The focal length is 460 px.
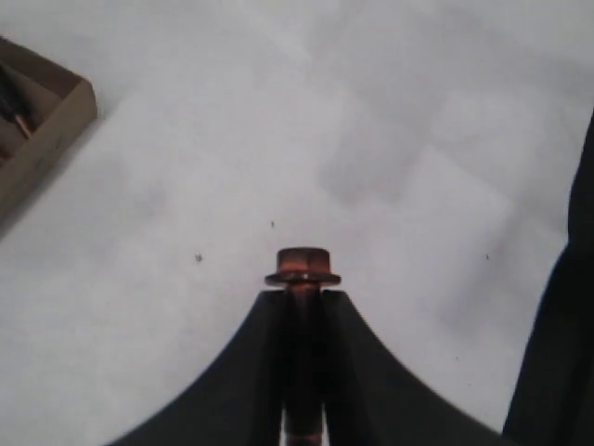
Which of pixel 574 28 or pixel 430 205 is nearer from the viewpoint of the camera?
pixel 430 205

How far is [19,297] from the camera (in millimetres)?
308

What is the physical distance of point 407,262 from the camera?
410 millimetres

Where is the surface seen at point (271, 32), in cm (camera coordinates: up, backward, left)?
(16.1, -43.6, 2.5)

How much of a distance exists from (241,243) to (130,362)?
0.378 ft

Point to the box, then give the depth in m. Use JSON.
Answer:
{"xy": [46, 130], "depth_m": 0.301}

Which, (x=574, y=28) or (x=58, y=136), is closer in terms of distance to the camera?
(x=58, y=136)

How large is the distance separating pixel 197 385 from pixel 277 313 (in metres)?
0.03

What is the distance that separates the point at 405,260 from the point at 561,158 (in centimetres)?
23.9

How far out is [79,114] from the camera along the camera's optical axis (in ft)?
1.09

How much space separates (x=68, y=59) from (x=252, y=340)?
35.5cm

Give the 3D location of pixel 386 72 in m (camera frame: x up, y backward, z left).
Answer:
(0.132, -0.465, -0.090)

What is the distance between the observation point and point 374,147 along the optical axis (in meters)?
0.43

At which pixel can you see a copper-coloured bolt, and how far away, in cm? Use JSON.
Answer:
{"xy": [303, 265], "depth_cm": 11.1}

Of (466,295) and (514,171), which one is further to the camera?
(514,171)

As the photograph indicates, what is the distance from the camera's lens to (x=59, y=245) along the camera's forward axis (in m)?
0.33

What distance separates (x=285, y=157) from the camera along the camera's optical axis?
40.2cm

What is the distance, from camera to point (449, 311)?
0.41 meters

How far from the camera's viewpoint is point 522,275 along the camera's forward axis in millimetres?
445
